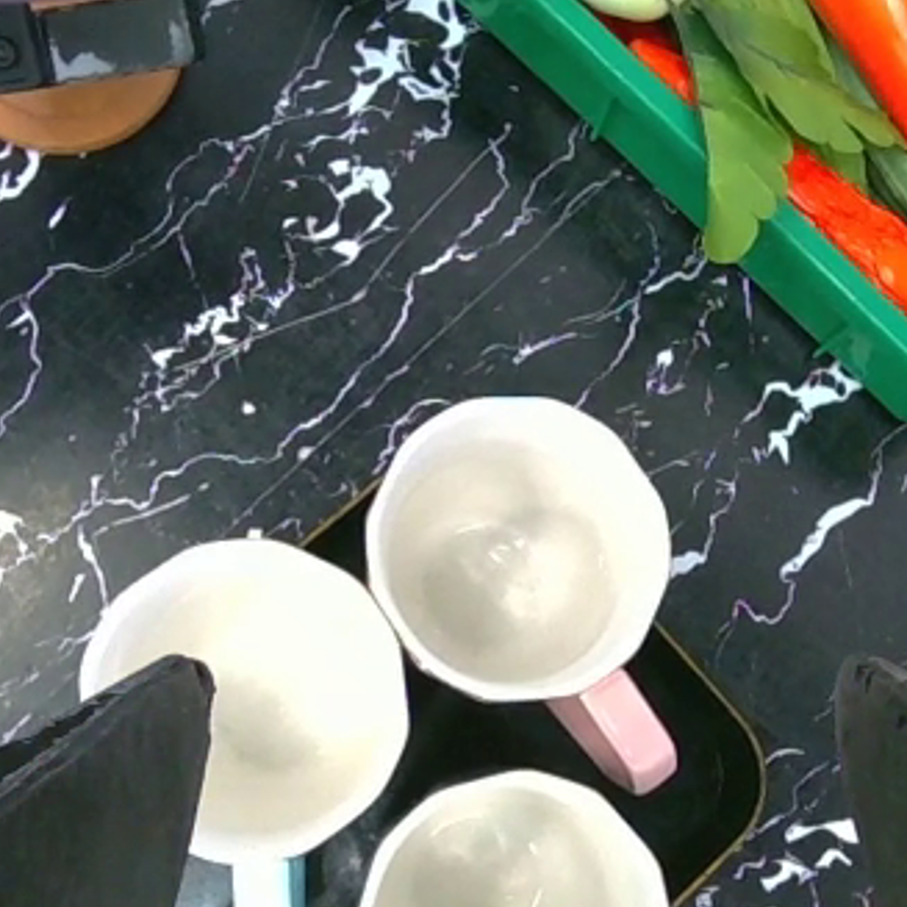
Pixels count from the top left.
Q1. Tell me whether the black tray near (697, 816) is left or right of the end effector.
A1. Right

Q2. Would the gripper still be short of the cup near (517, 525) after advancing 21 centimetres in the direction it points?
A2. No

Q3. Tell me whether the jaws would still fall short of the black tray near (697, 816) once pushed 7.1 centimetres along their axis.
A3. Yes

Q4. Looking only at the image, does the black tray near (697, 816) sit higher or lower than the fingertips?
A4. Lower

